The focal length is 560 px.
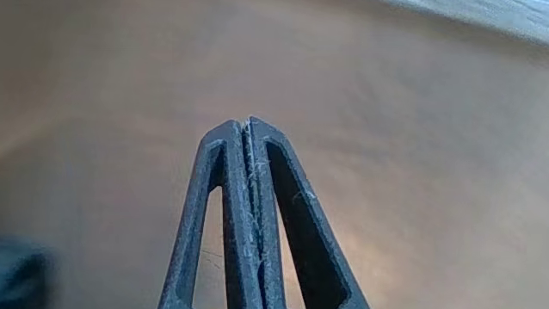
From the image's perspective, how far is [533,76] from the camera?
1.423ft

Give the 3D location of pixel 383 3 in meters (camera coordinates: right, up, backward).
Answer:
(0.081, 0.115, -0.439)

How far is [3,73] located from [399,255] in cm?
42.3

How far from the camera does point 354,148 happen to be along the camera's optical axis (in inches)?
18.93

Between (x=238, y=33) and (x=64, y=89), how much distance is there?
189 millimetres

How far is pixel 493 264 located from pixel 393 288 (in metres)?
0.084

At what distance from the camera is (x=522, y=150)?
0.451m

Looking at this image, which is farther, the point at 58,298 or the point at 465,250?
the point at 58,298

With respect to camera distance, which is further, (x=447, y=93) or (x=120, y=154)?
(x=120, y=154)

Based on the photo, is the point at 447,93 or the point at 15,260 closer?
the point at 447,93

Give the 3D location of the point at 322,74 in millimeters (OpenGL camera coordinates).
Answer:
(37, 66, -468)

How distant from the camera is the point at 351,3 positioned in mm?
445

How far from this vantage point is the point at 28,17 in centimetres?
51.2

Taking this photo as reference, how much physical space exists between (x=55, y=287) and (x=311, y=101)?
1.200ft

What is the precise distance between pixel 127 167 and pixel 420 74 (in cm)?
28.2

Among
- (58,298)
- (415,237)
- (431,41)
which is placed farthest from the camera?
(58,298)

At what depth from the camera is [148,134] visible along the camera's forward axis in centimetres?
52.2

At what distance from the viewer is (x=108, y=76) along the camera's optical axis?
0.512m

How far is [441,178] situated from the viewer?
0.472 m

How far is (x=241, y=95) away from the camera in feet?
1.606

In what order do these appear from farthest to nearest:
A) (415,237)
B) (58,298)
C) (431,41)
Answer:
(58,298)
(415,237)
(431,41)

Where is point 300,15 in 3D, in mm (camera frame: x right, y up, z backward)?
(19, 113, -457)

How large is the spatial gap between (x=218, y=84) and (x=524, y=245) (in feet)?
0.929
